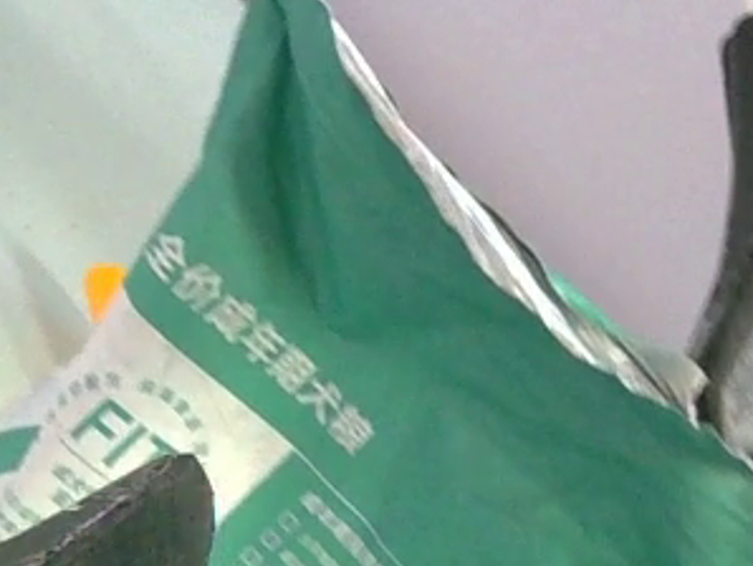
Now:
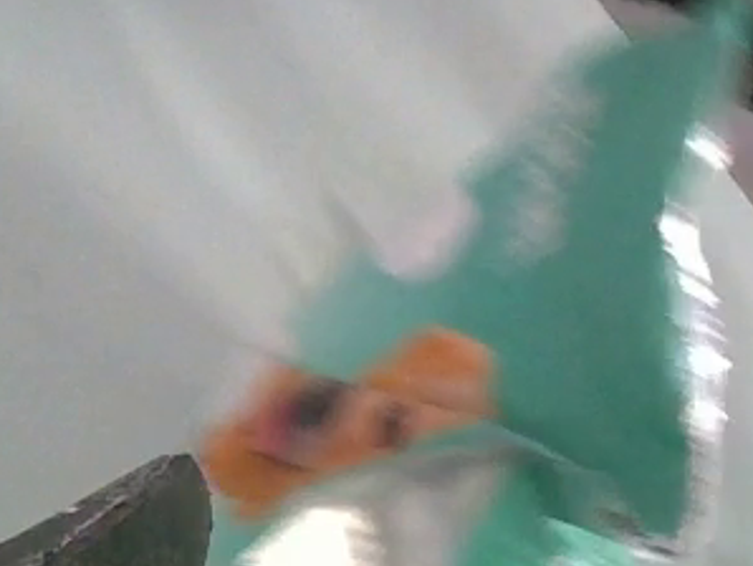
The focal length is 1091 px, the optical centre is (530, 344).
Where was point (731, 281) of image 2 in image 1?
hidden
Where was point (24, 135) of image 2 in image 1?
out of view
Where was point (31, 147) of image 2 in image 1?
out of view
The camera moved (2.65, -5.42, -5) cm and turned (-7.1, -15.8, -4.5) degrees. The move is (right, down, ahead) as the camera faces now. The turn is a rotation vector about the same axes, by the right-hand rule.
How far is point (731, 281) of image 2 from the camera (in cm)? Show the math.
Same point in image 1: hidden, so can't triangulate
Estimated depth ≈ 81.4 cm
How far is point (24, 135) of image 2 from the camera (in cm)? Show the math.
Same point in image 1: out of view, so can't triangulate
Estimated depth ≈ 61.1 cm
